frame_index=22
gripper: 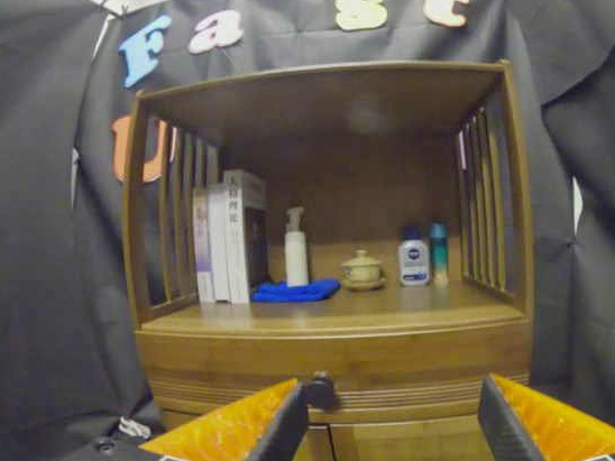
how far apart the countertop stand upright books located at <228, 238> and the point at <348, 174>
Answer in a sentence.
As the crow flies, the countertop stand upright books located at <228, 238> to the point at <348, 174> is 300 millimeters.
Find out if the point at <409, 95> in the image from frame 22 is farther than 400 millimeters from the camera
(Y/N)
Y
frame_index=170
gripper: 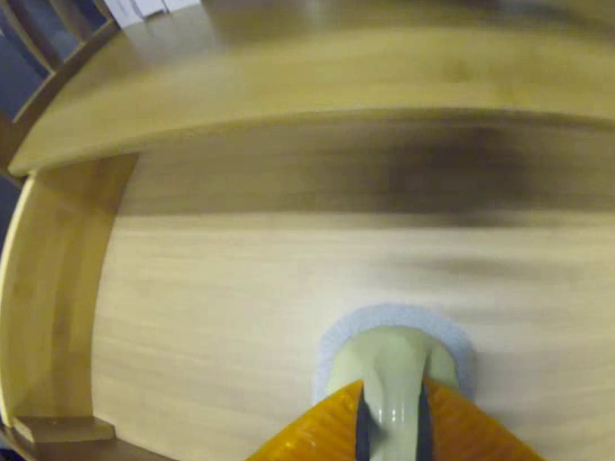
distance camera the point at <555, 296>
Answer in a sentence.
In camera coordinates, the point at <555, 296> has a depth of 191 millimeters.
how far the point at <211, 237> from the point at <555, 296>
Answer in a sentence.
The real-world distance between the point at <211, 237> and the point at <555, 296> is approximately 257 millimeters.
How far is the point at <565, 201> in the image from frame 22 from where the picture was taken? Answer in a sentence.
Measured from the camera, the point at <565, 201> in the image from frame 22 is 886 millimeters away.
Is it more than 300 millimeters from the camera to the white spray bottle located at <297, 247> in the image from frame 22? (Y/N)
Y
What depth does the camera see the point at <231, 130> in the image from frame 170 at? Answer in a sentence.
Looking through the camera, the point at <231, 130> in the image from frame 170 is about 154 millimeters away.
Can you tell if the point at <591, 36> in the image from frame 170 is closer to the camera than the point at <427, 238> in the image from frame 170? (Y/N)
Y
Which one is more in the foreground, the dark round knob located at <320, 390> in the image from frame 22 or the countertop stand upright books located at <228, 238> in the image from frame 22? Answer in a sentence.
Between the countertop stand upright books located at <228, 238> in the image from frame 22 and the dark round knob located at <320, 390> in the image from frame 22, the nearer to the camera turns out to be the dark round knob.
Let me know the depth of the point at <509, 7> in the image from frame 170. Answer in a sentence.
From the look of it, the point at <509, 7> in the image from frame 170 is 152 millimeters from the camera.
